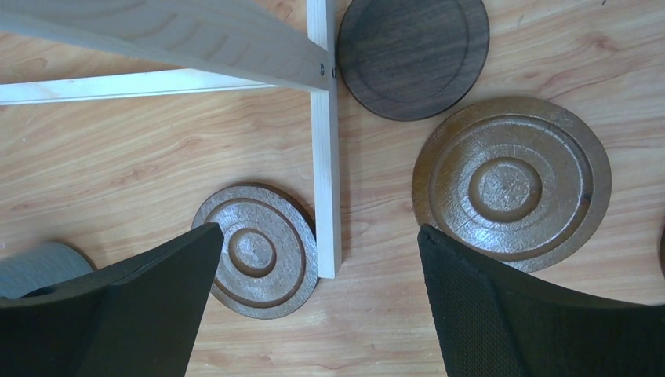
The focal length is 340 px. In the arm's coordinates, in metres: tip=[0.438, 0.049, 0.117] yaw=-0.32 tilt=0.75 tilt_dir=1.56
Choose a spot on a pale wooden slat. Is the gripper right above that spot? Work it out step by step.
Pale wooden slat: pixel (325, 157)
Where the gripper would land: (357, 194)
Offset right in the image ≈ -0.015 m
Offset up in the image ≈ 0.028 m
Image right, in the arm's axes = (cos(yaw), sin(yaw)) = (cos(-0.32), sin(-0.32)) = (0.949, -0.315)
Image up, in the arm's axes = (-sin(yaw), cos(yaw)) = (0.315, 0.949)
Move = offset right · image right + offset up · image up = -0.015 · (0.949, -0.315) + 0.028 · (0.315, 0.949) = (-0.005, 0.031) m
Goal = tip + move = (0.438, 0.049) + (-0.005, 0.031) = (0.433, 0.080) m
Distance to move = √((-0.005)² + 0.031²) = 0.031 m
Lined up (within 0.02 m)? 0.031 ≥ 0.02, so no
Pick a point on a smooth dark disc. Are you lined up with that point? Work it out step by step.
Smooth dark disc: pixel (413, 55)
Where the gripper would land: (357, 194)
Offset right in the image ≈ 0.036 m
Offset up in the image ≈ 0.090 m
Image right, in the arm's axes = (cos(yaw), sin(yaw)) = (cos(-0.32), sin(-0.32)) = (0.949, -0.315)
Image up, in the arm's axes = (-sin(yaw), cos(yaw)) = (0.315, 0.949)
Move = offset right · image right + offset up · image up = 0.036 · (0.949, -0.315) + 0.090 · (0.315, 0.949) = (0.063, 0.074) m
Goal = tip + move = (0.438, 0.049) + (0.063, 0.074) = (0.501, 0.123) m
Distance to move = √(0.063² + 0.074²) = 0.097 m
Lined up (within 0.02 m)? 0.097 ≥ 0.02, so no
